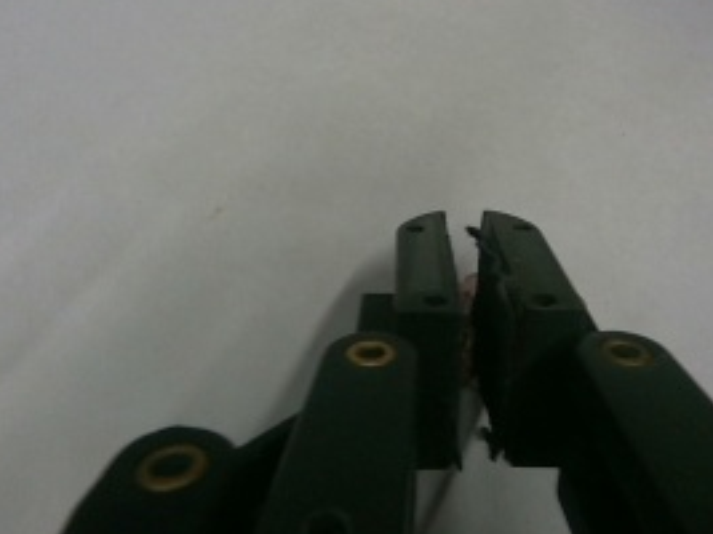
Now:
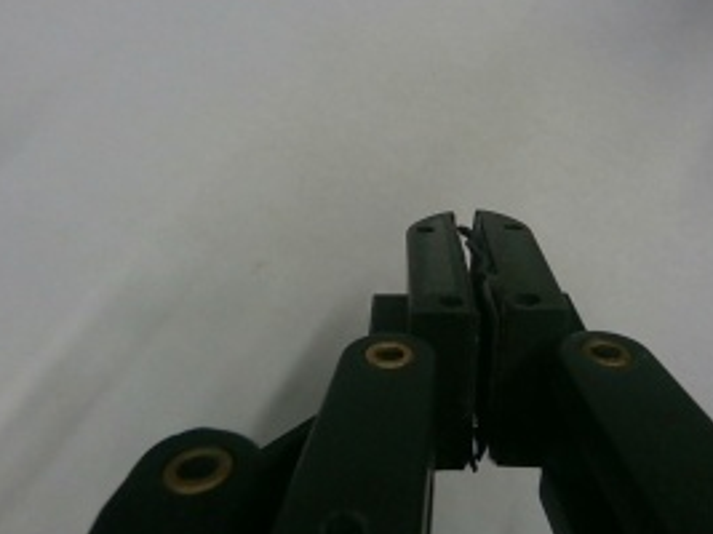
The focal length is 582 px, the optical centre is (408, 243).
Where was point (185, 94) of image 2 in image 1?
[137, 4]
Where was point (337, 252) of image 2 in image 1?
[316, 196]
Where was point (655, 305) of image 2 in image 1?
[708, 271]
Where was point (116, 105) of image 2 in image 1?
[51, 14]
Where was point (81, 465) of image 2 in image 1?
out of view
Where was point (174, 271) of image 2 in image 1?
[112, 214]
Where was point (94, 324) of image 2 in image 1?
[7, 278]
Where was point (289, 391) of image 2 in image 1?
[250, 367]
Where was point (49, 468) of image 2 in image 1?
out of view
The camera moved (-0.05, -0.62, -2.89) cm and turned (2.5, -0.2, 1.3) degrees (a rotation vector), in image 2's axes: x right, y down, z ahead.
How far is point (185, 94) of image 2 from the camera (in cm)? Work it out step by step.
Same point in image 1: (137, 4)
Lens distortion: small
Without the rotation = (137, 4) rotated by (-2.5, 0.2, -1.3) degrees = (139, 40)
Shift in y = 40 - 94 = -54 px
Pixels from centre = 40 - 243 = -203 px
Depth = (focal length * move down - pixels from centre * move ahead) / shift = (582 * (-0.62) - (-203) * (-2.89)) / (-54) = (-360.84 - 586.67) / (-54) = -947.51 / (-54) = 17.5 cm
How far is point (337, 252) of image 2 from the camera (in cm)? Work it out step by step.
Same point in image 1: (316, 196)
Lens distortion: small
Without the rotation = (316, 196) rotated by (-2.5, 0.2, -1.3) degrees = (318, 224)
Shift in y = 224 - 252 = -28 px
Pixels from centre = 224 - 243 = -19 px
Depth = (focal length * move down - pixels from centre * move ahead) / shift = (582 * (-0.62) - (-19) * (-2.89)) / (-28) = (-360.84 - 54.91) / (-28) = -415.75 / (-28) = 14.8 cm
